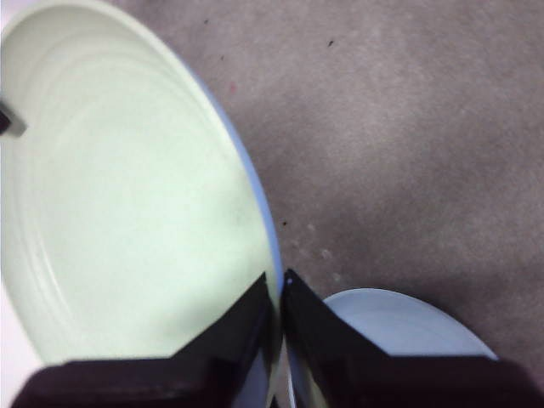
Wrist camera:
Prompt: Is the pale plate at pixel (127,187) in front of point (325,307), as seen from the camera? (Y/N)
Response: N.

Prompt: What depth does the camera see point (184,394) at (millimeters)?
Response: Roughly 52 mm.

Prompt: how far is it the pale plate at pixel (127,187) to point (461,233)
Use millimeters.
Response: Roughly 208 mm.

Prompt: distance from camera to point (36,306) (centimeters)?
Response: Roughly 20.9 cm.

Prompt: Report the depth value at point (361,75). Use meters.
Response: Roughly 0.300 m.

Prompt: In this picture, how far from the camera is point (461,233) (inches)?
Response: Roughly 10.1 in.

